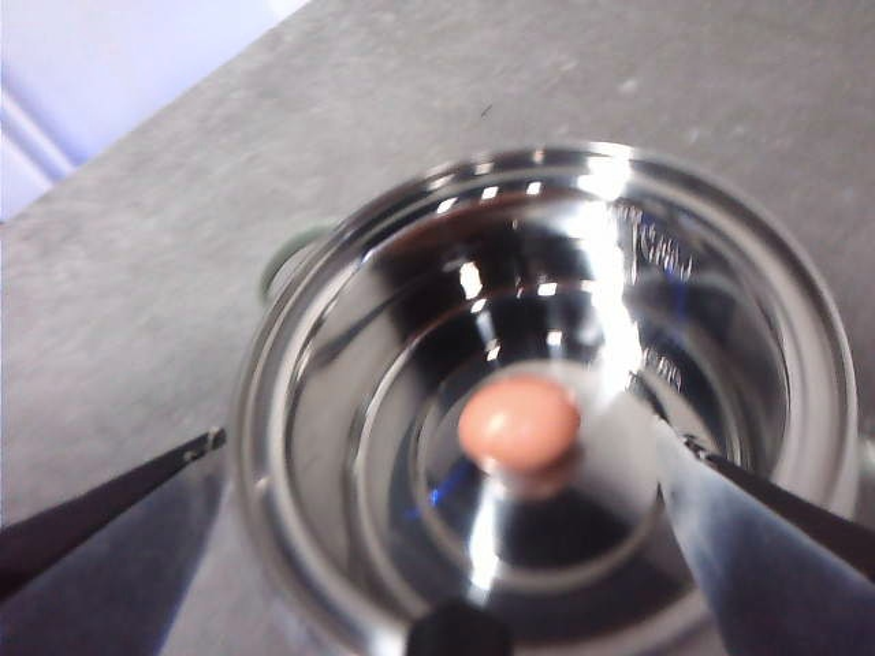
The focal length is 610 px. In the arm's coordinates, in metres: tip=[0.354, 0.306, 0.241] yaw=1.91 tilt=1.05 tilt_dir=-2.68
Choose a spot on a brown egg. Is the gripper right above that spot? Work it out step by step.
Brown egg: pixel (521, 420)
Where the gripper would land: (523, 630)
Gap right in the image ≈ 0.009 m
Gap up in the image ≈ 0.072 m
Image right, in the arm's axes = (cos(yaw), sin(yaw)) = (cos(1.91), sin(1.91)) = (-0.333, 0.943)
Image up, in the arm's axes = (-sin(yaw), cos(yaw)) = (-0.943, -0.333)
Move = gap right × image right + gap up × image up = 0.009 × (-0.333, 0.943) + 0.072 × (-0.943, -0.333) = (-0.071, -0.015) m
Goal = tip + move = (0.354, 0.306) + (-0.071, -0.015) = (0.283, 0.291) m
Length of the move = √((-0.071)² + (-0.015)²) = 0.073 m
Lined up (within 0.02 m)? 0.073 ≥ 0.02, so no
